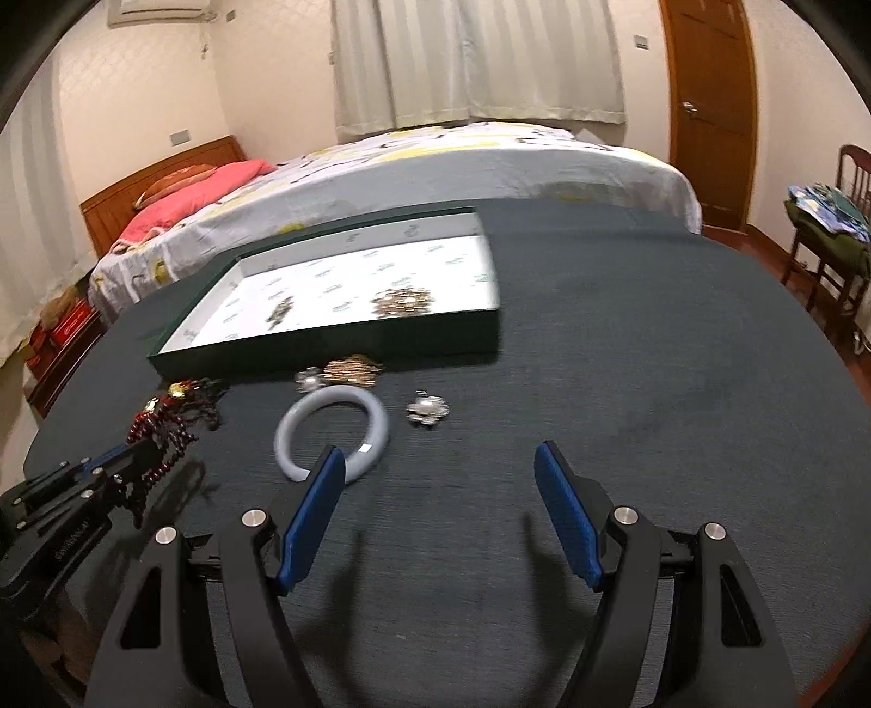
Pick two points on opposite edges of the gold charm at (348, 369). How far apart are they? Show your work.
Physical size ≈ 3.6 cm
Edges: (325, 367), (378, 373)
Size in pixels = √((378 − 325)² + (373 − 367)²) = 53 px
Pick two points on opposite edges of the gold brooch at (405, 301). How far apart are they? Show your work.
Physical size ≈ 4.7 cm
Edges: (374, 304), (432, 299)
Size in pixels = √((432 − 374)² + (304 − 299)²) = 58 px
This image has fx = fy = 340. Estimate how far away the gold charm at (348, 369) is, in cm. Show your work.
Distance = focal length × physical size / size in pixels = 340 × 3.6 / 53 = 23.1 cm
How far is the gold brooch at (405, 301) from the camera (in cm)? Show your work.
Distance = focal length × physical size / size in pixels = 340 × 4.7 / 58 = 27.6 cm
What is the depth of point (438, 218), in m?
0.351
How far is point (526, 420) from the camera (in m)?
0.175
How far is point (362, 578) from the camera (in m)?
0.123
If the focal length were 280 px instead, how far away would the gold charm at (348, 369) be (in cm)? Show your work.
Distance = focal length × physical size / size in pixels = 280 × 3.6 / 53 = 19.0 cm
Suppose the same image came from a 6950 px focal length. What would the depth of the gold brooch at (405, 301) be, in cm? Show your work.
Distance = focal length × physical size / size in pixels = 6950 × 4.7 / 58 = 563.2 cm
